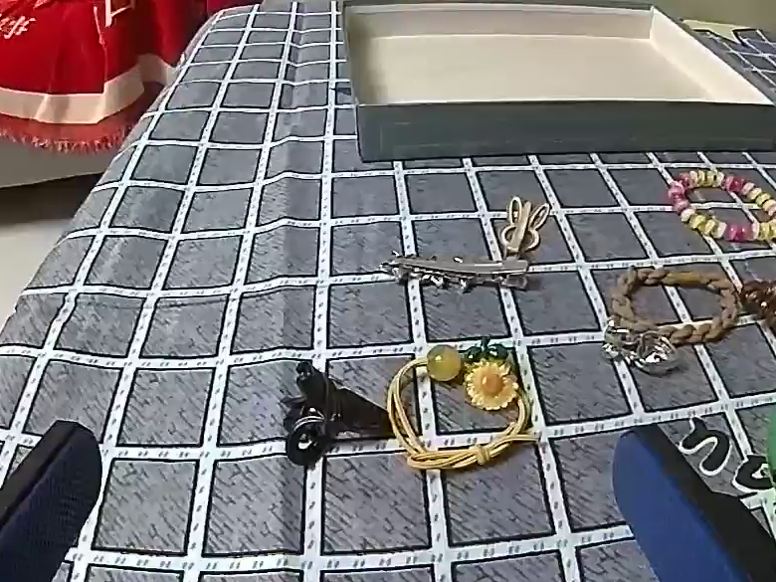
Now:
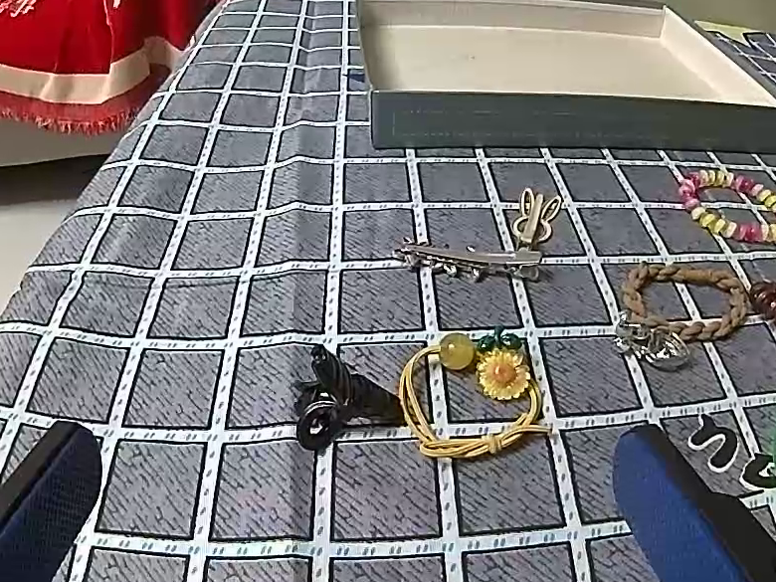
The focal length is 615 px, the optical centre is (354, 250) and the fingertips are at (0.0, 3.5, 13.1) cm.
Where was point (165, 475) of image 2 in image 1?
[159, 492]
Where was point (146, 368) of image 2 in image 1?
[139, 388]
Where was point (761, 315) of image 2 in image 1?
[753, 316]
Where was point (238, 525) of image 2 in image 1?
[230, 540]
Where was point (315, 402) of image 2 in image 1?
[303, 417]
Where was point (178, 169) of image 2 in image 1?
[168, 189]
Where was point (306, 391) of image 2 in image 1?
[295, 406]
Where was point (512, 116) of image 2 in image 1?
[500, 125]
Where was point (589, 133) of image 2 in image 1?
[577, 139]
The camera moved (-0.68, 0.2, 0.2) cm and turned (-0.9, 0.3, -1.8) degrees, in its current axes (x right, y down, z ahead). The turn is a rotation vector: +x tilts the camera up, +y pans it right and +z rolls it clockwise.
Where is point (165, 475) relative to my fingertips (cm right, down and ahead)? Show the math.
In image 1: (159, 492)
Lens distortion: too large to triangulate
Depth ≈ 19.0 cm
Right of the camera ≈ -6.3 cm
Down from the camera ≈ 7.5 cm
From the fingertips = (right, down, depth) - fingertips = (-6.3, 7.5, 19.0) - (0.0, 3.5, 13.1) = (-6.3, 4.0, 5.9) cm
Between the fingers? no
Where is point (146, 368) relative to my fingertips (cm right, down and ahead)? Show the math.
In image 1: (139, 388)
Lens distortion: too large to triangulate
Depth ≈ 22.5 cm
Right of the camera ≈ -8.0 cm
Down from the camera ≈ 4.6 cm
From the fingertips = (right, down, depth) - fingertips = (-8.0, 4.6, 22.5) - (0.0, 3.5, 13.1) = (-8.0, 1.1, 9.4) cm
Between the fingers? no
